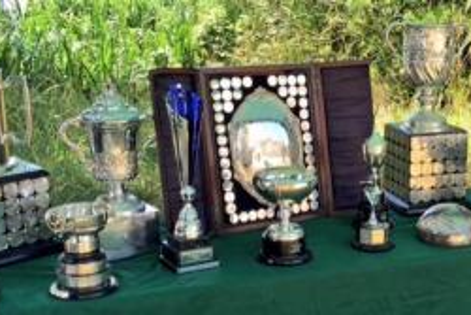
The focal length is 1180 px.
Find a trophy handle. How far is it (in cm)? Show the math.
Pixel: (25, 104)
Edges: (14, 76), (17, 144)
Size in pixels = sqrt((17 - 14)^2 + (144 - 76)^2) = 68 px
True size ≈ 16.0 cm
Depth = focal length * true size / size in pixels = 1180 * 16.0 / 68 = 277.6 cm
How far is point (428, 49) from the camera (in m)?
3.070
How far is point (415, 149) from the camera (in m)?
3.039
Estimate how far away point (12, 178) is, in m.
2.652
